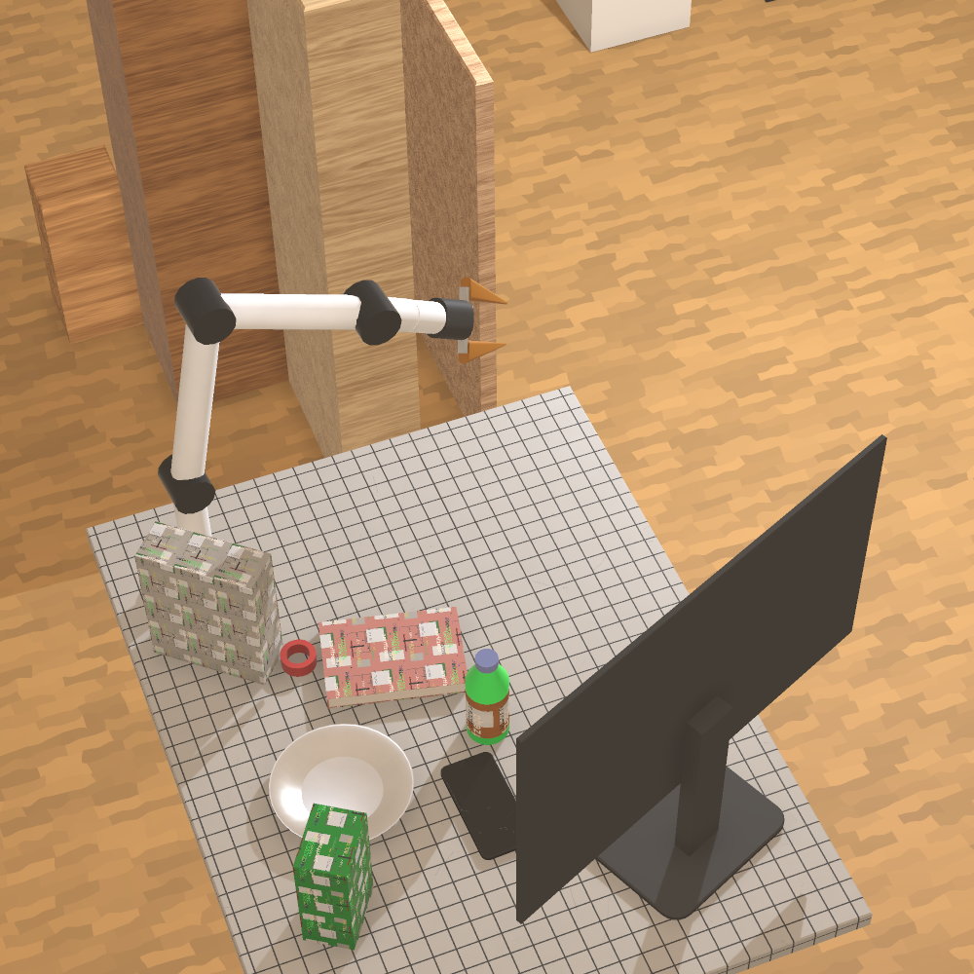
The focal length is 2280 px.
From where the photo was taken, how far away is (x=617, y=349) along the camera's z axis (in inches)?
184.45

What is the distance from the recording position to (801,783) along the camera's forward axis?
3.988 meters

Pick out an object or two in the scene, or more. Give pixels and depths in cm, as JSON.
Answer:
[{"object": "book", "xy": [393, 656], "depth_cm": 307.3}]

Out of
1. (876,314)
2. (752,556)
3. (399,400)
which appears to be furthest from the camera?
(876,314)

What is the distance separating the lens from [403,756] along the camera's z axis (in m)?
2.969

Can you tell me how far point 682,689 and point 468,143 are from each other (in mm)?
1582

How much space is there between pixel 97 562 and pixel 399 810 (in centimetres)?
61.4

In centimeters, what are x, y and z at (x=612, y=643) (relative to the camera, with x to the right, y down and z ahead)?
(17.1, 21.4, 311.1)

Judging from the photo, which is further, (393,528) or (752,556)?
(393,528)

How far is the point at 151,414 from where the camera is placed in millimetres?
4579

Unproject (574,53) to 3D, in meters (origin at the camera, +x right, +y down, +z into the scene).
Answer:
(0.204, -1.014, 5.315)

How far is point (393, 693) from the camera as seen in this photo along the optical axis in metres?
3.041

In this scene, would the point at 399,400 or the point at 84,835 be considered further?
the point at 399,400

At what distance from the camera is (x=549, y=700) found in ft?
10.006

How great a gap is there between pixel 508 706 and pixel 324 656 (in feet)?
0.893

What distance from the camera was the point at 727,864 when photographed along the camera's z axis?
2870 millimetres

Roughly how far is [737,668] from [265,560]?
64.1cm

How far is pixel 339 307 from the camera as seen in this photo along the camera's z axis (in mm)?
2879
